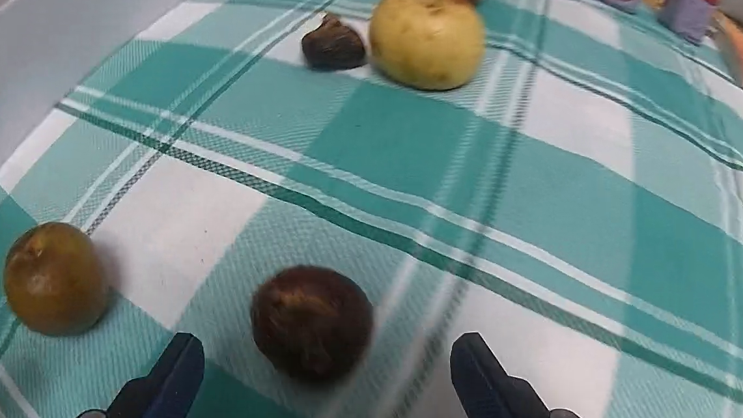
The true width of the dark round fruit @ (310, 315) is 41 mm.
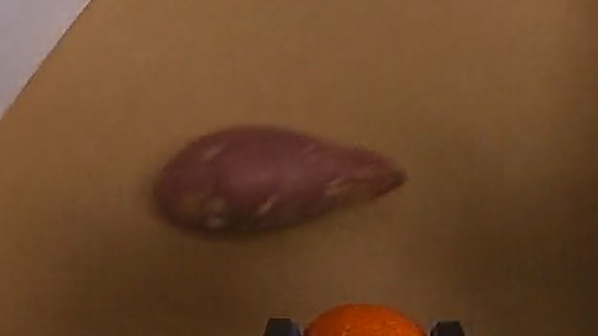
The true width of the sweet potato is 35 mm.
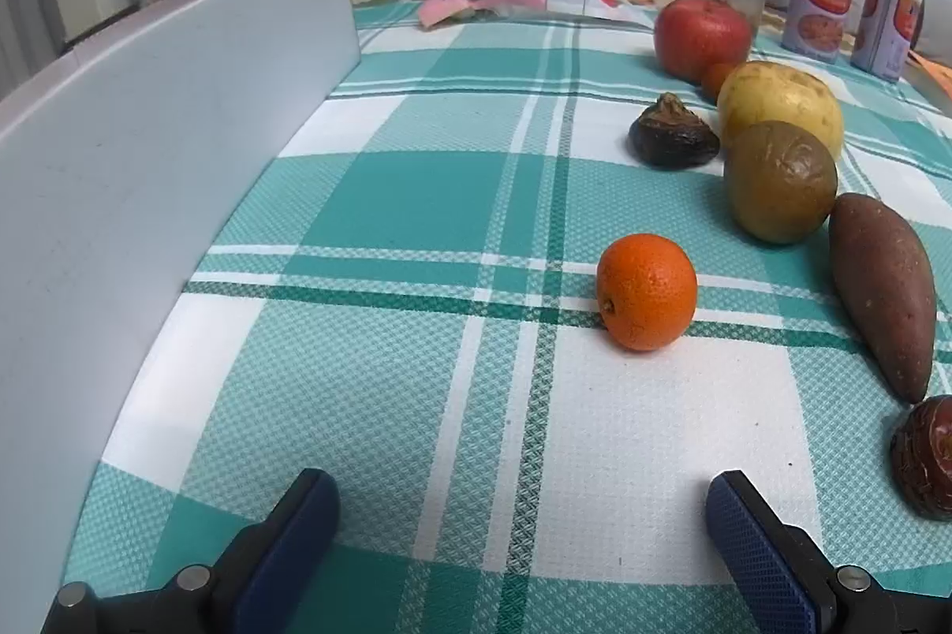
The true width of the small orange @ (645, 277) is 28 mm.
